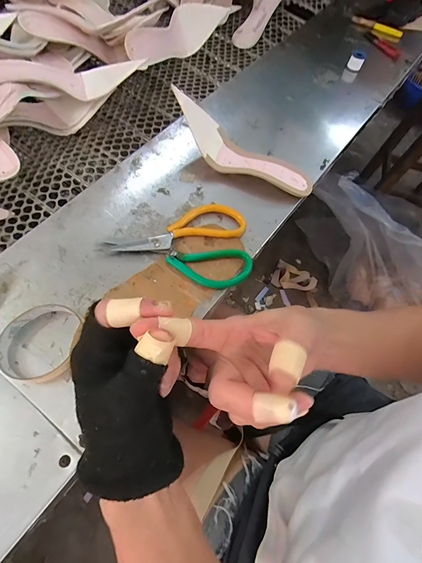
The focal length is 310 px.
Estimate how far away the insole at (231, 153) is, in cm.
44.0
